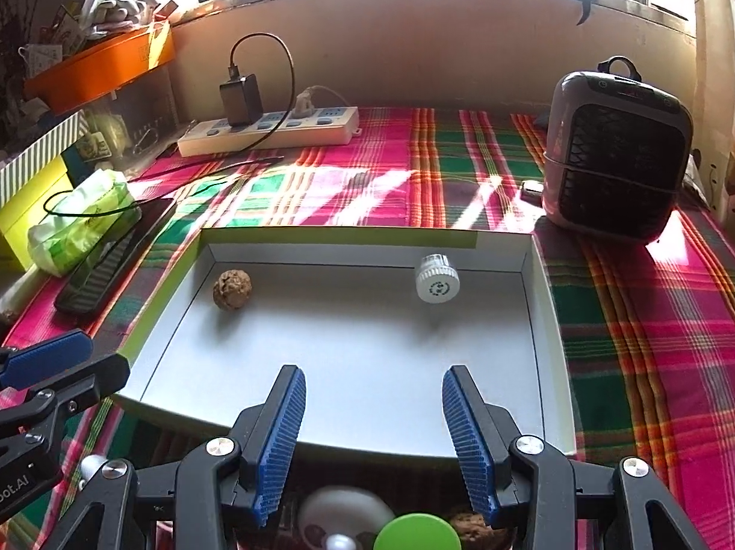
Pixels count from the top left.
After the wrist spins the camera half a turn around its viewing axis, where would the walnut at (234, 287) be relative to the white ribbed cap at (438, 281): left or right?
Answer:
Right
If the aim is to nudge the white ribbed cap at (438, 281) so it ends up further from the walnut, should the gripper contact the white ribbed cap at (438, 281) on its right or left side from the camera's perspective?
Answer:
Left
